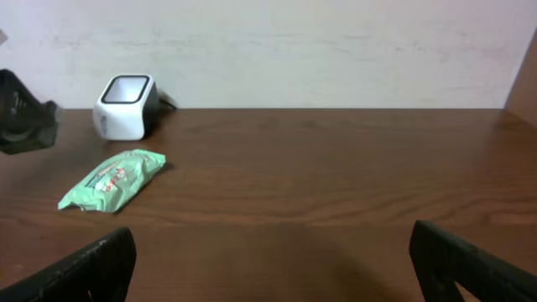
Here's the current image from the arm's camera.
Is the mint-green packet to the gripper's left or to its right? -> left
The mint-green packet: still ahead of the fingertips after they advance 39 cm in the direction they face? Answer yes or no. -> No
